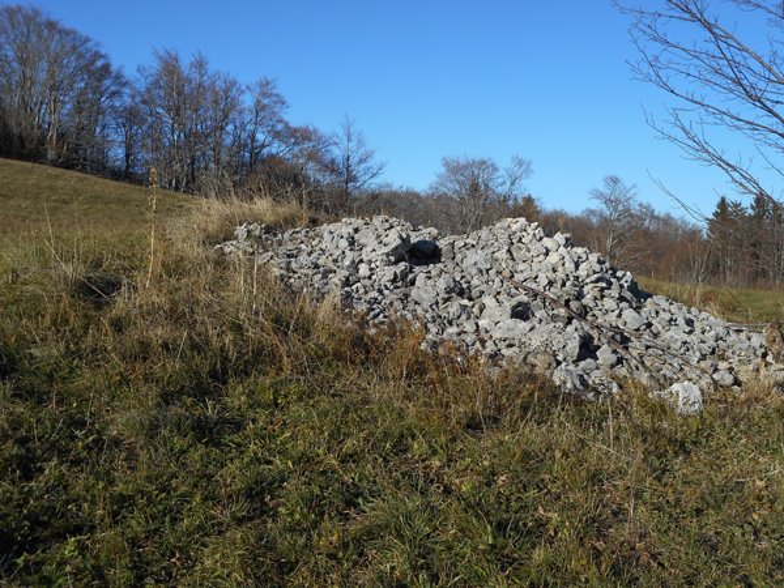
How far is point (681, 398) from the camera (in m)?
4.262
